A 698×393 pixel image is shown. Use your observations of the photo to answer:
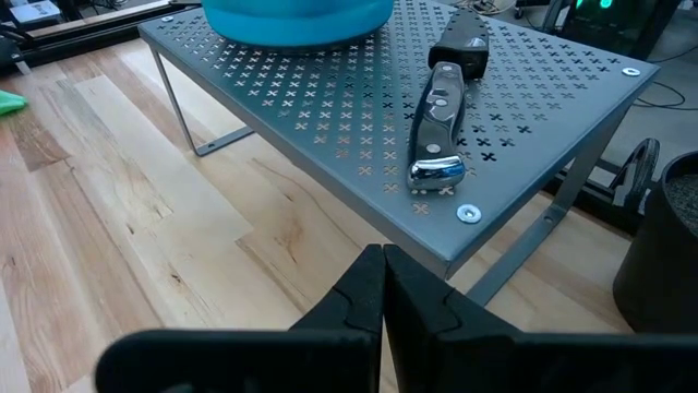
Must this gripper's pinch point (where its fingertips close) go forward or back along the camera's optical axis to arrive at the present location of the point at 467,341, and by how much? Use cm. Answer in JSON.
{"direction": "back", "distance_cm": 6.2}

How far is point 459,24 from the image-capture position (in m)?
0.245

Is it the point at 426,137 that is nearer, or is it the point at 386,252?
the point at 386,252

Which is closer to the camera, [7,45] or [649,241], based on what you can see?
[649,241]

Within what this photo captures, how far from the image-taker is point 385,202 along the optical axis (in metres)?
0.145

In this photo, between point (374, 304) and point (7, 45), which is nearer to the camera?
point (374, 304)

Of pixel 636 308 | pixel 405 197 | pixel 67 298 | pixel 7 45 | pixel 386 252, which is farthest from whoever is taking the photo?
pixel 7 45

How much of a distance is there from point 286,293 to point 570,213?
261 mm

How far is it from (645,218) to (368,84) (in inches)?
7.55

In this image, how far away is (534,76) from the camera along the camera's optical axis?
21.4 centimetres

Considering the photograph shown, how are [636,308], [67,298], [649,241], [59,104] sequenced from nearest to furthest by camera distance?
[649,241] → [636,308] → [67,298] → [59,104]

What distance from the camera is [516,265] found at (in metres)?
0.280

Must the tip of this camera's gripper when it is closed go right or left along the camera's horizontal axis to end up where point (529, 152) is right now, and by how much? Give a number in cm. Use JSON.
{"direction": "right", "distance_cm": 7.3}

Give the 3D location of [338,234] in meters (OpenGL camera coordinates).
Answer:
(-0.009, -0.031, -0.308)

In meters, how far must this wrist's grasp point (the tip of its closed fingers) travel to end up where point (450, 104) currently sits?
0.098

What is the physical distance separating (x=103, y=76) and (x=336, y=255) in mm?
489

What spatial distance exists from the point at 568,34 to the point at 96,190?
301.9 centimetres

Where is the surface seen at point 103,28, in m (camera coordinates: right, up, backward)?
(-0.446, 0.306, -0.631)

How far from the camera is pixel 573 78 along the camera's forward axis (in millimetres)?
212

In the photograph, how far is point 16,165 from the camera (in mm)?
382

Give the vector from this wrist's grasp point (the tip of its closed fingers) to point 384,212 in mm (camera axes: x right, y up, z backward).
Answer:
(3, 13, -32)

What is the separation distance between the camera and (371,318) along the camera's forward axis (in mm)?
61

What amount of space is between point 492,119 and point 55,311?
329mm

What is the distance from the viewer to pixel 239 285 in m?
0.274

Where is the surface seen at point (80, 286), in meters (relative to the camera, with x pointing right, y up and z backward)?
(-0.212, -0.069, -0.274)

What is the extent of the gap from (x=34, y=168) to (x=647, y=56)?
10.160 ft

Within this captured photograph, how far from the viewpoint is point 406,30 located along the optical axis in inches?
10.74
